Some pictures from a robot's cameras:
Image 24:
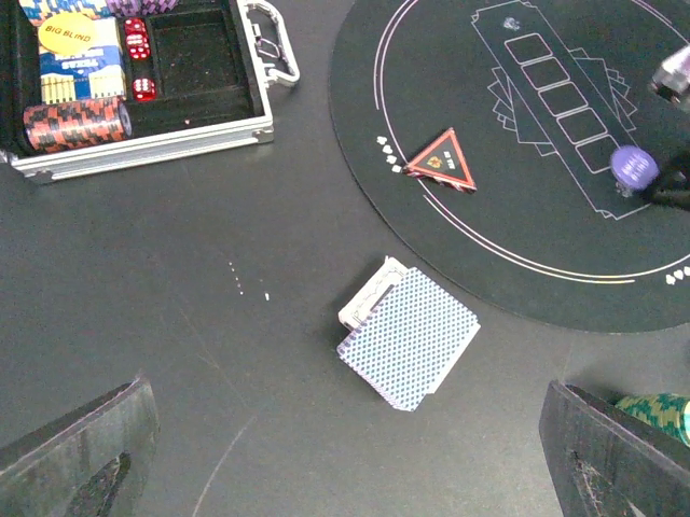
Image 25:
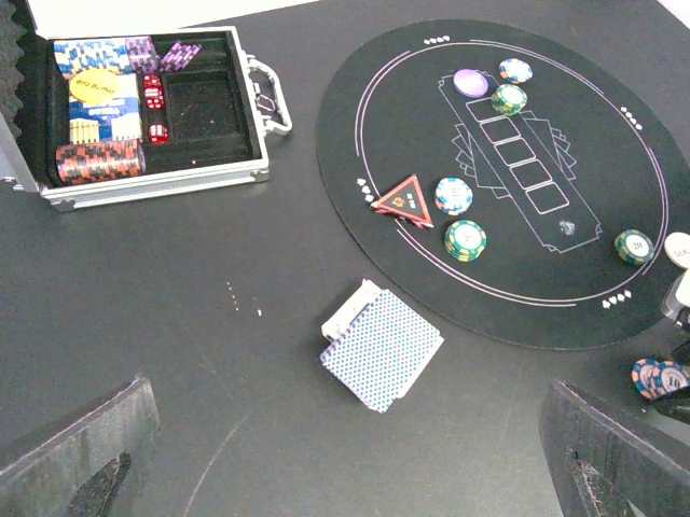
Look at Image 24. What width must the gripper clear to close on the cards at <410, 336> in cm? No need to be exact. 9
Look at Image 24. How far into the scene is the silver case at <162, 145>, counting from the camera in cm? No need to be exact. 35
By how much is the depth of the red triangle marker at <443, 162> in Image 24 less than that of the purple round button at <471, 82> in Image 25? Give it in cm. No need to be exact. 17
